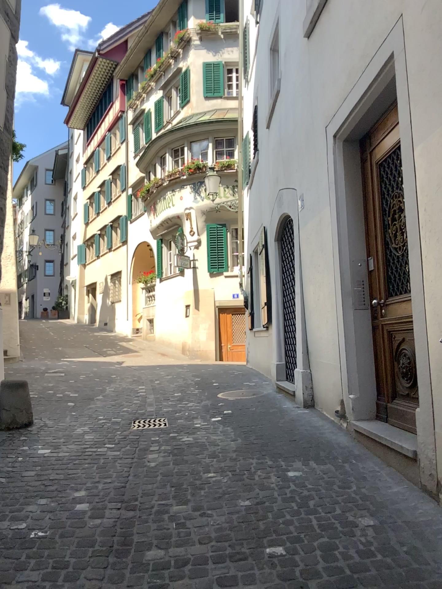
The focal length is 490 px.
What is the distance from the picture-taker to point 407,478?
10.6 ft

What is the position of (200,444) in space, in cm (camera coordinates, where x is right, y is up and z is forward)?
(-19, -134, 435)

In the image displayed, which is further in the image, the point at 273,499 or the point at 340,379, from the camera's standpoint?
the point at 340,379

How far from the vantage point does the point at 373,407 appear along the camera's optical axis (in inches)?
173

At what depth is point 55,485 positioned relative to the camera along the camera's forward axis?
336 centimetres

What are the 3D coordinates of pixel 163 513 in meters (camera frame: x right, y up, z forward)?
(-0.35, -1.31, 2.93)

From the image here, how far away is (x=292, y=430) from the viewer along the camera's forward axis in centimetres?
463

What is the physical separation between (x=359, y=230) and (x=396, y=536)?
109 inches

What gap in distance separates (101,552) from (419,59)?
326 centimetres

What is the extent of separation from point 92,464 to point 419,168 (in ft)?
10.3

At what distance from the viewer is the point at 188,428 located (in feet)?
16.1

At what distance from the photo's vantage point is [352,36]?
4.06 m

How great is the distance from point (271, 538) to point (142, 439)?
2212 millimetres

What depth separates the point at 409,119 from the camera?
303 centimetres

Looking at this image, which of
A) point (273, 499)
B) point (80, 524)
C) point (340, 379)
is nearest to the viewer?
point (80, 524)

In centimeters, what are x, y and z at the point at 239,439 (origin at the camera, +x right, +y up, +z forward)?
(16, -133, 444)

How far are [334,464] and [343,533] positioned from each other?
1.06 meters

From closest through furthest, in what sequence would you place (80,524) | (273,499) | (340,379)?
(80,524) < (273,499) < (340,379)

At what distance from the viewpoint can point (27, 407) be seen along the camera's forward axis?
489 cm

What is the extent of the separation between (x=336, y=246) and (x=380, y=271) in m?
0.58

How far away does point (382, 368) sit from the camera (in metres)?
4.14

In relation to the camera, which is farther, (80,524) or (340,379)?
(340,379)
